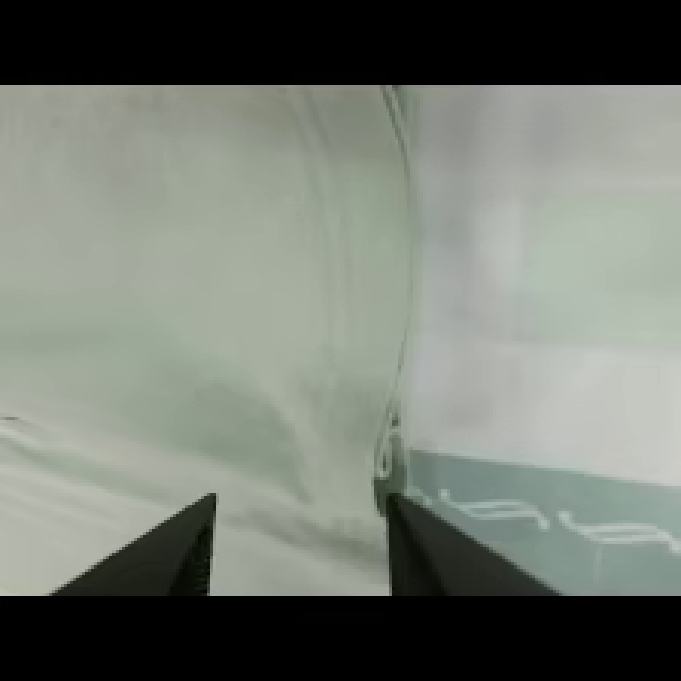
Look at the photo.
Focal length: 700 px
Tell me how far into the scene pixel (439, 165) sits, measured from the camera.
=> about 16.6 cm
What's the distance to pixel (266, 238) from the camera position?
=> about 19.8 cm
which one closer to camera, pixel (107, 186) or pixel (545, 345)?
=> pixel (545, 345)
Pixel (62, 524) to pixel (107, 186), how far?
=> about 18.6 cm
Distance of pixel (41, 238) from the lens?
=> about 23.2 cm
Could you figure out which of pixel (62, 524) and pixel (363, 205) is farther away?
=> pixel (62, 524)
